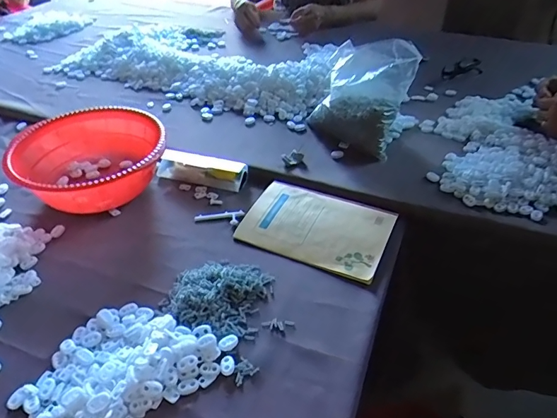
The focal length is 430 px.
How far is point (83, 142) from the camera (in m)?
0.669
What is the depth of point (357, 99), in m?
0.709
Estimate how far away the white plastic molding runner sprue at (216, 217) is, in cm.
66.0
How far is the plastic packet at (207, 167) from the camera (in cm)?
73.3
